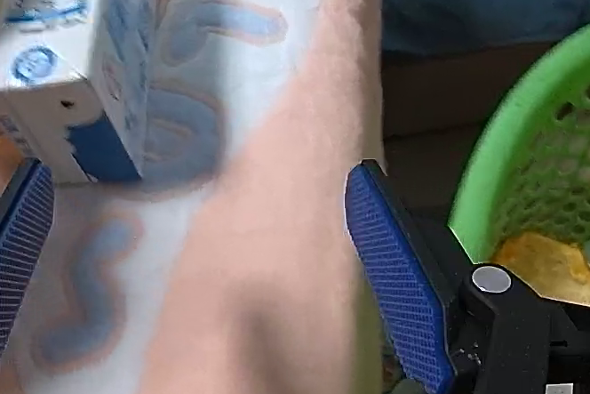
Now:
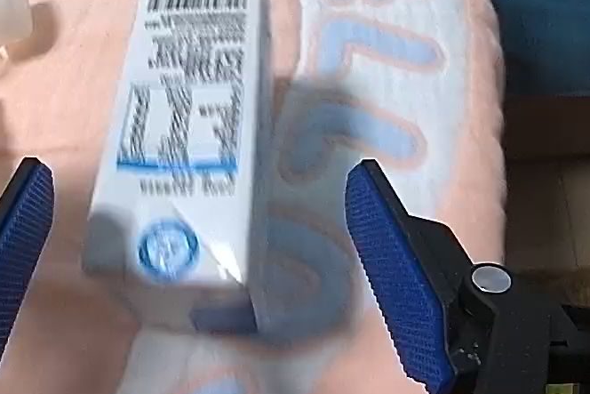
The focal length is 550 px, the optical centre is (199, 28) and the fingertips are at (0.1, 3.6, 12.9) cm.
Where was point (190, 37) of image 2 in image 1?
out of view
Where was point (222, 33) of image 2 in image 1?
out of view
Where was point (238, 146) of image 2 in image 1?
out of view
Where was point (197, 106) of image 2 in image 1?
out of view
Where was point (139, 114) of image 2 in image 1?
out of view
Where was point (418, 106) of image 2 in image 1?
out of view
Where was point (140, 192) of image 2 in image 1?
[19, 35]
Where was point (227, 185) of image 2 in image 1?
[79, 20]
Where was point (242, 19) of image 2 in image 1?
out of view
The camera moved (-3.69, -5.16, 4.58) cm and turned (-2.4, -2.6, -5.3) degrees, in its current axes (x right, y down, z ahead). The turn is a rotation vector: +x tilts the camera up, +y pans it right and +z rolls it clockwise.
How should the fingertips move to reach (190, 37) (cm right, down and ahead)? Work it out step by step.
Same point in image 1: out of view, so can't triangulate
Depth by eye: about 16.3 cm
Right of the camera = (x - centre x) * depth / focal length = (190 - 199) * 16.3 / 550 = -0.3 cm
Down from the camera = (y - centre y) * depth / focal length = (37 - 28) * 16.3 / 550 = 0.3 cm
From the fingertips = (right, down, depth) - fingertips = (-0.3, 0.3, 16.3) - (0.1, 3.6, 12.9) = (-0.4, -3.3, 3.4) cm
Between the fingers? no
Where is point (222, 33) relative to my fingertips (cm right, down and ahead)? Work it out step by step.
Same point in image 1: out of view, so can't triangulate
Depth by eye: about 16.2 cm
Right of the camera = (x - centre x) * depth / focal length = (222 - 199) * 16.2 / 550 = 0.7 cm
Down from the camera = (y - centre y) * depth / focal length = (33 - 28) * 16.2 / 550 = 0.1 cm
From the fingertips = (right, down, depth) - fingertips = (0.7, 0.1, 16.2) - (0.1, 3.6, 12.9) = (0.6, -3.5, 3.3) cm
Between the fingers? no
